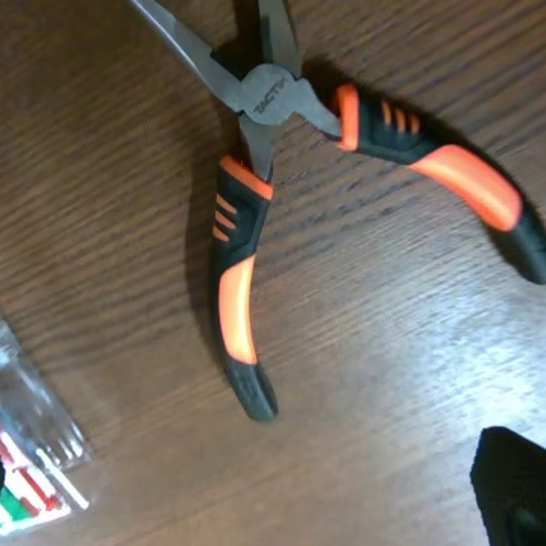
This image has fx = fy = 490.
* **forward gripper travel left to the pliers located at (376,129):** 68 mm
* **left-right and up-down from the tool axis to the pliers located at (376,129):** right by 39 mm, then up by 50 mm
